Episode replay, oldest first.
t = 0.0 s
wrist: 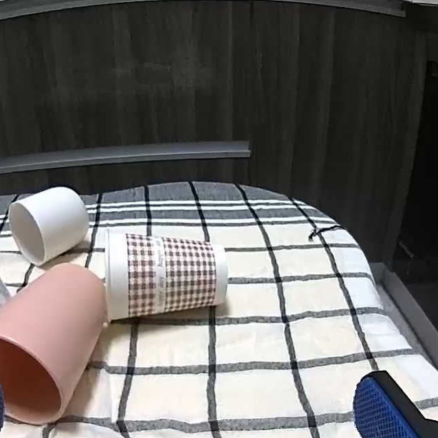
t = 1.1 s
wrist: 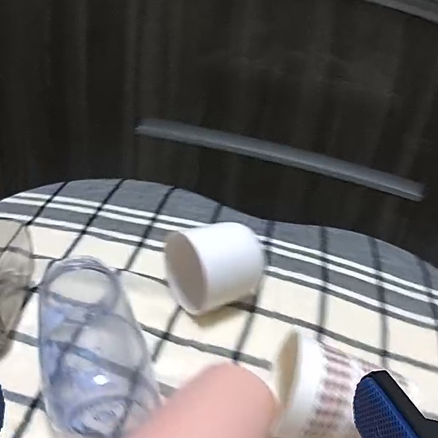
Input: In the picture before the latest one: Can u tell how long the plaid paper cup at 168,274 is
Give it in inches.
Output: Around 3.7 inches
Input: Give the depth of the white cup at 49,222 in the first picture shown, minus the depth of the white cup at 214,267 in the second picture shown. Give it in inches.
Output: 2.9 inches
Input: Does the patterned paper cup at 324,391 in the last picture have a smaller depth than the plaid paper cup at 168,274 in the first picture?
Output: Yes
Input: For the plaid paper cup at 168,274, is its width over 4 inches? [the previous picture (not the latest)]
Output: No
